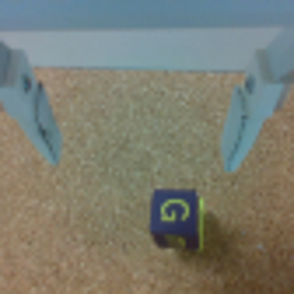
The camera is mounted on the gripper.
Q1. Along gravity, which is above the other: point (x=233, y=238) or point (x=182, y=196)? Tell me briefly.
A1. Of point (x=233, y=238) and point (x=182, y=196), point (x=182, y=196) is higher.

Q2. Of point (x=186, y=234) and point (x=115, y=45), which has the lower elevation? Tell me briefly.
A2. The one that's lower is point (x=115, y=45).

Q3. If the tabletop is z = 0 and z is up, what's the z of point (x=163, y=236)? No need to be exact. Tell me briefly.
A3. Relative to the tabletop, the height of point (x=163, y=236) is 6cm.

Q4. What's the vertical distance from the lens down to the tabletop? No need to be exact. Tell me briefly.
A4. The lens's height over the tabletop is 31cm.

